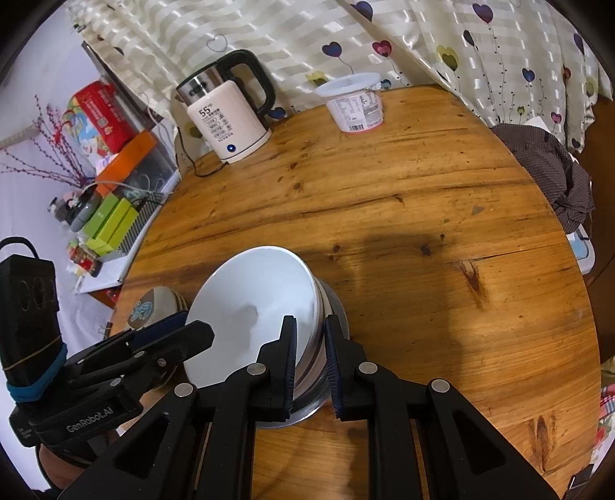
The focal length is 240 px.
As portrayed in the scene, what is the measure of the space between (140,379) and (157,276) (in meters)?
0.350

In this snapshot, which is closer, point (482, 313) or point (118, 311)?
point (482, 313)

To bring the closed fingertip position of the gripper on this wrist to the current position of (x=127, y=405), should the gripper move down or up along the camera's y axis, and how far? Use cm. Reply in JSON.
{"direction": "down", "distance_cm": 3.0}

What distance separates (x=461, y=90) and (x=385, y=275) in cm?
60.6

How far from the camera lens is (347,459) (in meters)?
0.129

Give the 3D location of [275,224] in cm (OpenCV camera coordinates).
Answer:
(-4.2, -4.8, 30.7)

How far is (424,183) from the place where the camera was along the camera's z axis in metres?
0.244

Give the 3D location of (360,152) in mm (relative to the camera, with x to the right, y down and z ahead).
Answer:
(82, -166, 326)

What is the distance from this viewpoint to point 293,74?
45.0 centimetres

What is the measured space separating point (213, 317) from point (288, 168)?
289 mm

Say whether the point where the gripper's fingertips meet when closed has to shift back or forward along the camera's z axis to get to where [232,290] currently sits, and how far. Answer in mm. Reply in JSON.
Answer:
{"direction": "forward", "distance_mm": 53}

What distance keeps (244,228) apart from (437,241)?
0.253 metres

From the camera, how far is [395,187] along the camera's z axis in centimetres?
25.8

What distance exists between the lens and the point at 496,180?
201 millimetres

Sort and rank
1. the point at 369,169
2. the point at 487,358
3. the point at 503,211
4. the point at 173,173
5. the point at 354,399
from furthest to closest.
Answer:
the point at 173,173
the point at 369,169
the point at 503,211
the point at 487,358
the point at 354,399

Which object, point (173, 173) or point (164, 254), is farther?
point (173, 173)

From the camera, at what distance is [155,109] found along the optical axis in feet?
1.481

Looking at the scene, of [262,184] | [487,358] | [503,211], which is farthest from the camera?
[262,184]

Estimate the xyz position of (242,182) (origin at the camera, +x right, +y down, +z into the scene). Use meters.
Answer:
(-0.123, -0.149, 0.420)

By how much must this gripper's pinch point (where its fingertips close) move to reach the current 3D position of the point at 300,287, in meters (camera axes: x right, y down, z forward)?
(-0.006, -0.018, 0.035)

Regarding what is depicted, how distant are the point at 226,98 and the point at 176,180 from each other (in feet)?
1.438

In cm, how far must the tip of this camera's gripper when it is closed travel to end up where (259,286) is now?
6.7

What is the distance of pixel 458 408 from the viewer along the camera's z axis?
5.3 cm

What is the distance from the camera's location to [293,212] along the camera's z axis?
0.304 meters

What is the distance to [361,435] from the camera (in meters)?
0.137

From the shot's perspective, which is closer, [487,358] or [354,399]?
[354,399]

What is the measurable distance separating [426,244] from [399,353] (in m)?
0.104
